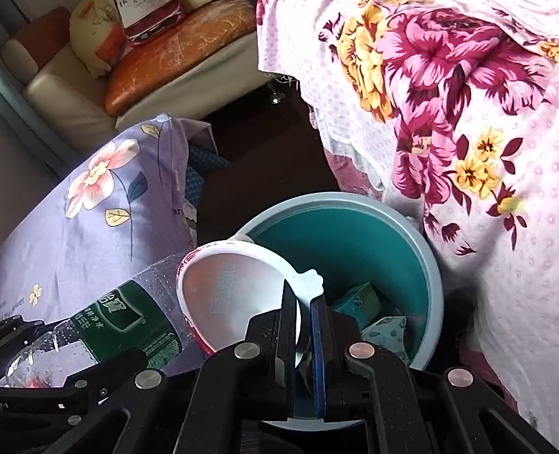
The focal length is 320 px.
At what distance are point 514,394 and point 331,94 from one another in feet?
1.391

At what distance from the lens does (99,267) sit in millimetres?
333

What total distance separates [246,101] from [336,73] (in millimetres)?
974

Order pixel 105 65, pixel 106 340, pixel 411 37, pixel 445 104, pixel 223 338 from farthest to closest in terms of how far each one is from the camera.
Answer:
1. pixel 105 65
2. pixel 411 37
3. pixel 445 104
4. pixel 106 340
5. pixel 223 338

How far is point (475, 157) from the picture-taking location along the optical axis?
0.185 metres

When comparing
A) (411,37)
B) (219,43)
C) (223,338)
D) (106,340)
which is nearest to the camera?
(223,338)

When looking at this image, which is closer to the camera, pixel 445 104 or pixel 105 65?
pixel 445 104

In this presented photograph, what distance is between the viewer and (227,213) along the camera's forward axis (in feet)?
3.568

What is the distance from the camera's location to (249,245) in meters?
0.127

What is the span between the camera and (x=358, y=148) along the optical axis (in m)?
0.419

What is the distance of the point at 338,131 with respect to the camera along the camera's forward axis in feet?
1.402

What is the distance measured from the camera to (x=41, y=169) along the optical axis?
1.005m

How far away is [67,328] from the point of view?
164 millimetres

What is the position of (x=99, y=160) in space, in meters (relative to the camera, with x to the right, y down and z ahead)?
(-0.315, -0.111, 0.480)

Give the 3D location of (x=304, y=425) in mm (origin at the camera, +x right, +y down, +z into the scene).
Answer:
(17, 161, 219)

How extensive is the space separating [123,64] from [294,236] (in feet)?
3.887

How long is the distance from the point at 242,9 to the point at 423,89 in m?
0.994

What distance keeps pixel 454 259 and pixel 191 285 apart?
0.691 ft

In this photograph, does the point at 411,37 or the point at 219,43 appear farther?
the point at 219,43

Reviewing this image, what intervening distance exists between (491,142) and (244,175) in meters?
1.008

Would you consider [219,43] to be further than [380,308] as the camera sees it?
Yes

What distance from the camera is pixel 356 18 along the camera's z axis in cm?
28.6

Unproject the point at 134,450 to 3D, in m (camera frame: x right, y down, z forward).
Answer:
(-0.030, 0.044, 0.046)
